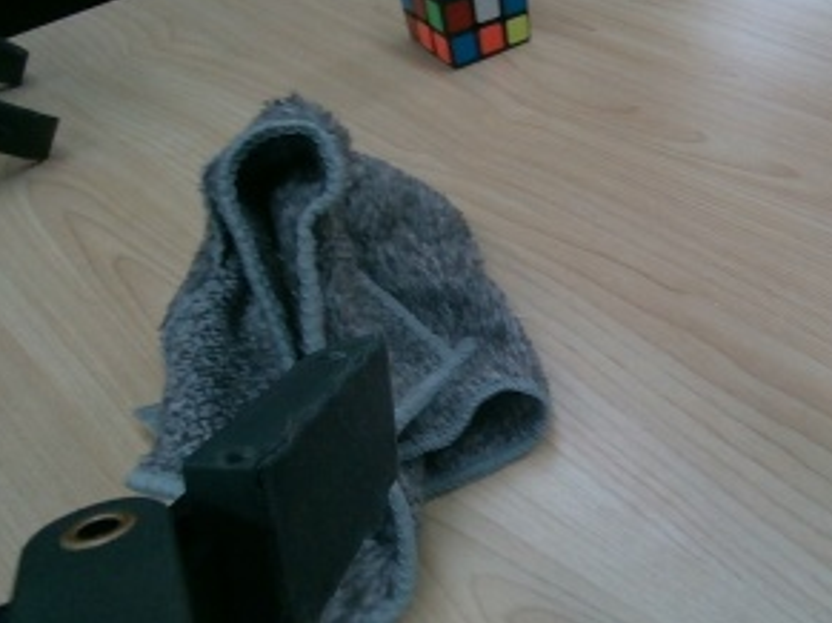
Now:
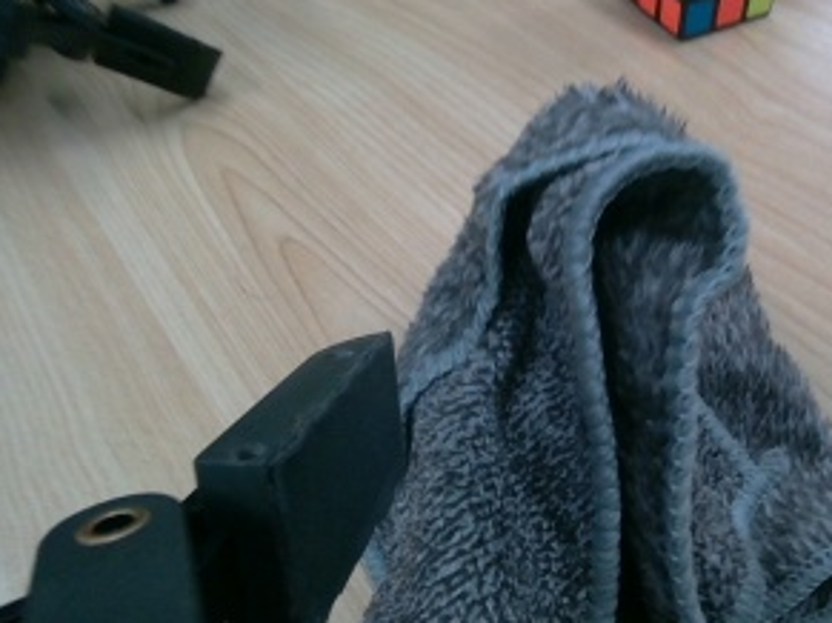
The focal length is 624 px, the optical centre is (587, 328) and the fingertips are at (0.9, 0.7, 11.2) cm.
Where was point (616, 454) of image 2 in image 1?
[283, 319]
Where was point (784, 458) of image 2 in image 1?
[472, 343]
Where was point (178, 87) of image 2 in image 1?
[24, 152]
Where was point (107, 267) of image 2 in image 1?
out of view
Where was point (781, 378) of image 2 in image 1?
[473, 290]
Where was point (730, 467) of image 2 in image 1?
[430, 352]
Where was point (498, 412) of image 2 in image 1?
[228, 320]
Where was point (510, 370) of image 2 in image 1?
[237, 292]
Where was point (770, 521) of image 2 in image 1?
[453, 381]
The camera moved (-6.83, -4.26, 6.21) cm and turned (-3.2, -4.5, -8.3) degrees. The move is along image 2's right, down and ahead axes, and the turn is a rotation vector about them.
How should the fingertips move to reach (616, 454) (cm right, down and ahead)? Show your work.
In image 1: (283, 319)
Lens distortion: small
With the camera's turn undone = (283, 319) rotated by (3.2, 4.5, 8.3) degrees = (347, 246)
Disparity in x = 347 - 616 = -269 px
Pixels from centre = 347 - 587 = -240 px
Depth = (focal length * move right - pixels from centre * move ahead) / disparity = (624 * (-6.83) - (-240) * 6.21) / (-269) = (-4261.92 - (-1490.4)) / (-269) = -2771.52 / (-269) = 10.3 cm
Right of the camera = (x - centre x) * depth / focal length = (616 - 587) * 10.3 / 624 = 0.5 cm
Down from the camera = (y - centre y) * depth / focal length = (454 - 328) * 10.3 / 624 = 2.1 cm
From the fingertips = (right, down, depth) - fingertips = (0.5, 2.1, 10.3) - (0.9, 0.7, 11.2) = (-0.4, 1.4, -0.9) cm
Is that point where the fingertips would close? maybe
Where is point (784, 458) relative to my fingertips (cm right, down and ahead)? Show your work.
In image 1: (472, 343)
Lens distortion: small
With the camera's turn undone = (472, 343) rotated by (3.2, 4.5, 8.3) degrees = (523, 295)
Disparity in x = 523 - 784 = -261 px
Pixels from centre = 523 - 587 = -64 px
Depth = (focal length * move right - pixels from centre * move ahead) / disparity = (624 * (-6.83) - (-64) * 6.21) / (-261) = (-4261.92 - (-397.44)) / (-261) = -3864.48 / (-261) = 14.8 cm
Right of the camera = (x - centre x) * depth / focal length = (784 - 587) * 14.8 / 624 = 4.7 cm
Down from the camera = (y - centre y) * depth / focal length = (458 - 328) * 14.8 / 624 = 3.1 cm
From the fingertips = (right, down, depth) - fingertips = (4.7, 3.1, 14.8) - (0.9, 0.7, 11.2) = (3.8, 2.4, 3.6) cm
Is that point where the fingertips would close? no
